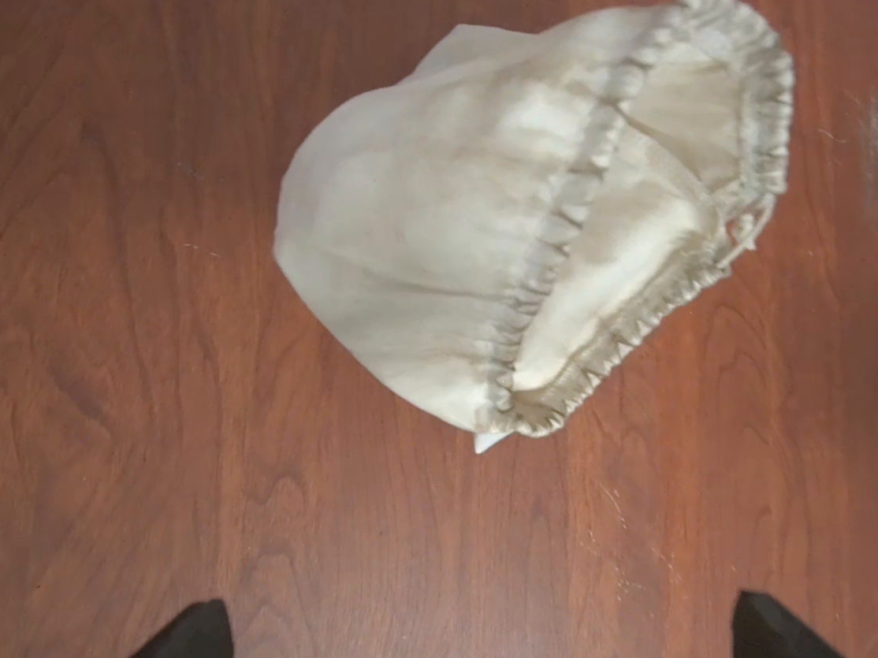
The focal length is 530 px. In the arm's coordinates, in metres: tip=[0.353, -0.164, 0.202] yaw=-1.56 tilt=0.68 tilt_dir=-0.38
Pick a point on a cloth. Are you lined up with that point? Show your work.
Cloth: at (519, 200)
Where the gripper would land if it went straight down: (375, 479)
Gap right in the image ≈ 0.016 m
Gap up in the image ≈ 0.082 m
Image right, in the arm's axes = (cos(yaw), sin(yaw)) = (cos(-1.56), sin(-1.56)) = (0.011, -1.000)
Image up, in the arm's axes = (-sin(yaw), cos(yaw)) = (1.000, 0.011)
Move = gap right · image right + gap up · image up = 0.016 · (0.011, -1.000) + 0.082 · (1.000, 0.011) = (0.082, -0.015) m
New position = tip + move = (0.353, -0.164) + (0.082, -0.015) = (0.435, -0.179) m
Distance to move = √(0.082² + (-0.015)²) = 0.083 m
Lined up (within 0.02 m)? 0.083 ≥ 0.02, so no
